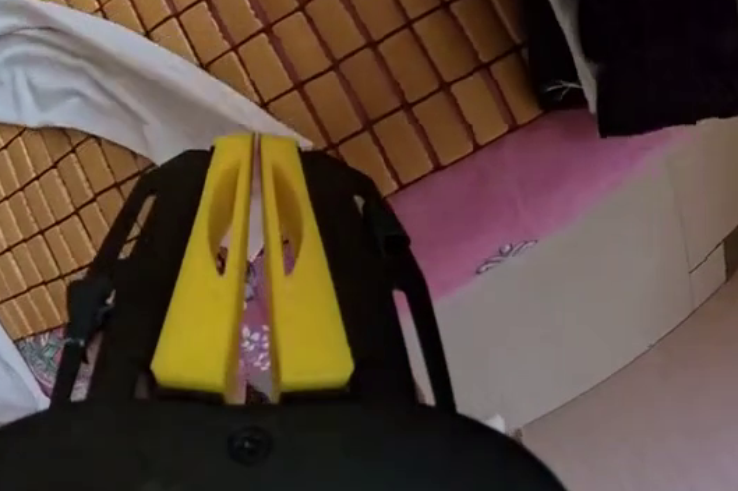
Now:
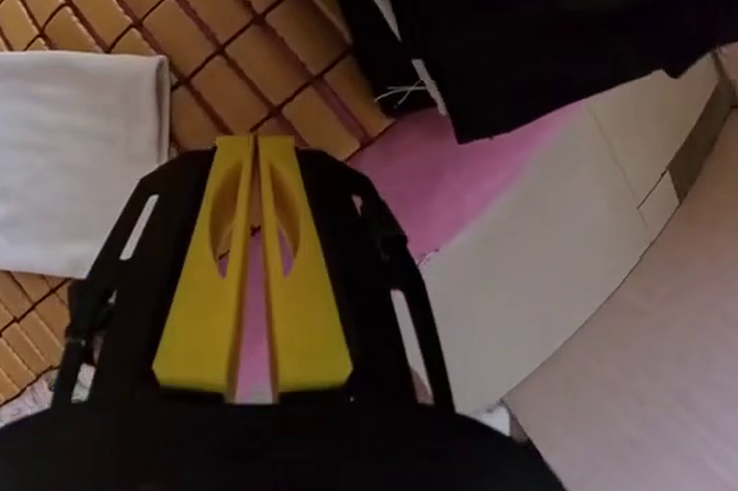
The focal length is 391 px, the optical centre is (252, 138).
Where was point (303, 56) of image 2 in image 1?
[476, 45]
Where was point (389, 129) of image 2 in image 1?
[532, 122]
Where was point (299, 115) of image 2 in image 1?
[464, 94]
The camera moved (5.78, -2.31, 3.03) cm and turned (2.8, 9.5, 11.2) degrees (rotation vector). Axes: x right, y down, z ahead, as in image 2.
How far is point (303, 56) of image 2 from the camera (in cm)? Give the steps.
Same point in image 1: (476, 45)
Lens distortion: too large to triangulate
Estimated depth ≈ 19.4 cm
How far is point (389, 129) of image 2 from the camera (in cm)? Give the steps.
Same point in image 1: (532, 122)
Lens distortion: too large to triangulate
Estimated depth ≈ 19.3 cm
